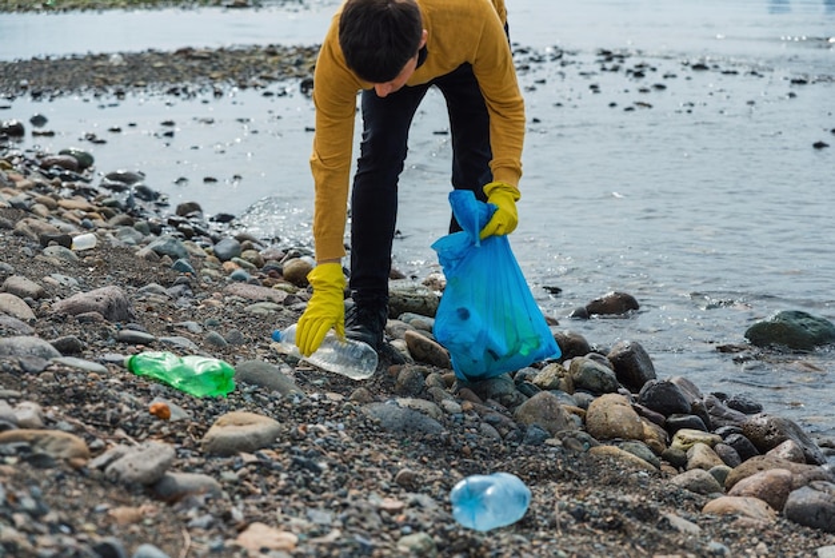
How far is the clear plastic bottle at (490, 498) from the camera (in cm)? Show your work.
Endpoints: (449, 499), (531, 499)
True span ≈ 22.7 cm
Span in pixels = 531 - 449 = 82 px
Focal length ≈ 1040 px
Depth = focal length × true span / span in pixels = 1040 × 22.7 / 82 = 287.9 cm
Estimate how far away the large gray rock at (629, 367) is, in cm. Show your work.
Endpoints: (617, 342), (643, 386)
True span ≈ 25.1 cm
Span in pixels = √((643 - 617)² + (386 - 342)²) = 51 px
Depth = focal length × true span / span in pixels = 1040 × 25.1 / 51 = 511.8 cm
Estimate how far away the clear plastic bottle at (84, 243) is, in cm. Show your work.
Endpoints: (71, 245), (97, 240)
True span ≈ 15.2 cm
Span in pixels = √((97 - 71)² + (245 - 240)²) = 26 px
Depth = focal length × true span / span in pixels = 1040 × 15.2 / 26 = 608.0 cm
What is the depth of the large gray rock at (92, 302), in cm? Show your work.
Endpoints: (51, 306), (131, 306)
True span ≈ 31.9 cm
Span in pixels = 131 - 51 = 80 px
Depth = focal length × true span / span in pixels = 1040 × 31.9 / 80 = 414.7 cm
